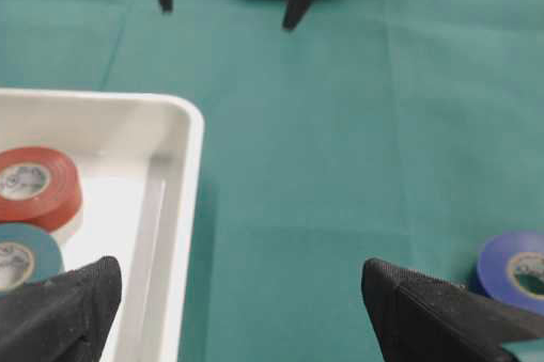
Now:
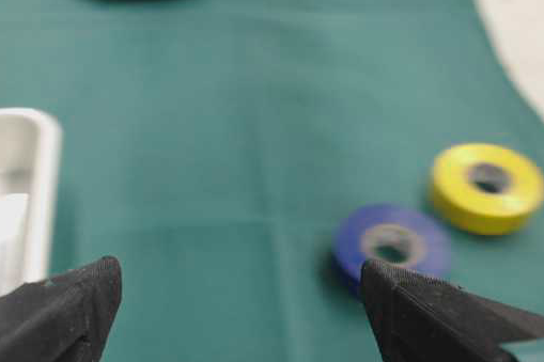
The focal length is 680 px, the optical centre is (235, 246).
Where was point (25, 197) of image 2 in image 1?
[168, 182]
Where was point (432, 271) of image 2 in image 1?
out of view
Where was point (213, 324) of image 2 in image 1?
[345, 331]
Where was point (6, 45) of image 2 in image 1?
[155, 33]
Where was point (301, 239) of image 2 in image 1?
[439, 257]
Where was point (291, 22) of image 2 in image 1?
[437, 36]
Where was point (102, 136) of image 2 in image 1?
[243, 131]
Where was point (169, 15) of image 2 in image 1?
[315, 18]
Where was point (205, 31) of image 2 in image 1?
[350, 37]
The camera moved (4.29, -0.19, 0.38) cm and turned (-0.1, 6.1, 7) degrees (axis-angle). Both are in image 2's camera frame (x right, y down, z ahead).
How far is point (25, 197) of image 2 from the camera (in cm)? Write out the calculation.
Match in image 1: (168, 182)
Lens distortion: small
Corrected for the turn = (168, 182) rotated by (0.1, -6.1, -7) degrees = (86, 193)
Shift in x = 86 - 25 = 61 px
Pixels from centre = 86 - 235 = -149 px
Depth = (focal length * move right - pixels from centre * move ahead) / shift = (680 * 4.29 - (-149) * 0.38) / 61 = (2917.2 - (-56.62)) / 61 = 2973.82 / 61 = 48.8 cm
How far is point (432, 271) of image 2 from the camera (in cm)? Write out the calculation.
Match in image 1: out of view, so can't triangulate
Depth by eye ≈ 43.5 cm
